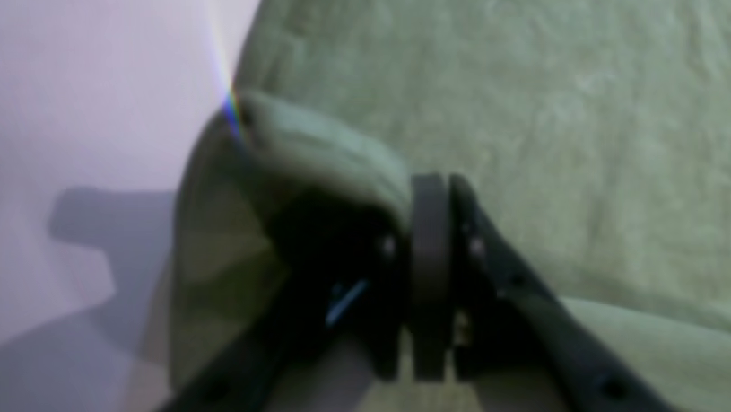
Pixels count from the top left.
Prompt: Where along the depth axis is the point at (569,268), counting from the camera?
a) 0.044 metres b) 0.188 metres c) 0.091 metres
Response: b

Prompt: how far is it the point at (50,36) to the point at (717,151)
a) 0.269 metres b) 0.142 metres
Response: a

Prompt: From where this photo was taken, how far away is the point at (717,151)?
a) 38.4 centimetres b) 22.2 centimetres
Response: b

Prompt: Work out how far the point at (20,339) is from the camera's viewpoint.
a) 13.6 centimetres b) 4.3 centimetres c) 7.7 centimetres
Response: a

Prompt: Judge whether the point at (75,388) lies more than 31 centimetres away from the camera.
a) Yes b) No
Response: b

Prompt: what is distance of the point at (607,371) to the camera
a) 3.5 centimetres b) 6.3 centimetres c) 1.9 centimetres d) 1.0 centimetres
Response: b

